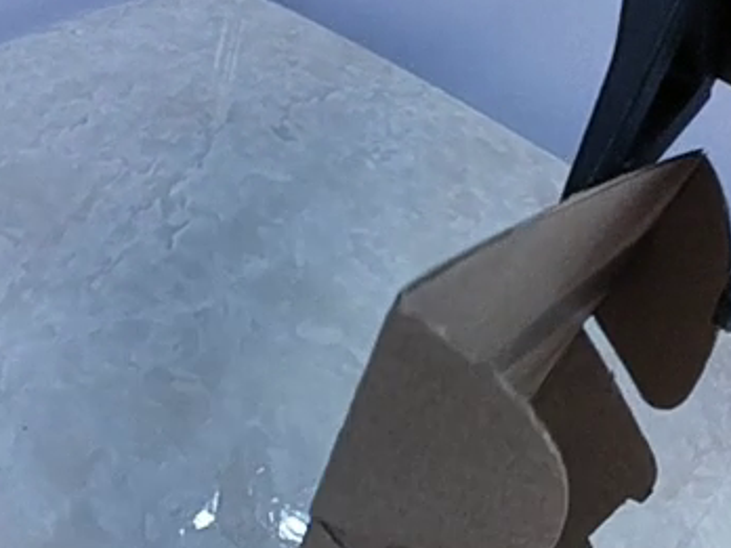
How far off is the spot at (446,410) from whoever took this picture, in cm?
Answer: 10.3 cm
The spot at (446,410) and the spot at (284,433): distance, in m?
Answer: 0.250 m
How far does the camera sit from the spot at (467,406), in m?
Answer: 0.100 m
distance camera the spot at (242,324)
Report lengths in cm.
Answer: 38.4 cm
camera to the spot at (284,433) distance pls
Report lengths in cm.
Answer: 34.2 cm
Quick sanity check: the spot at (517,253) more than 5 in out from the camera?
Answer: no
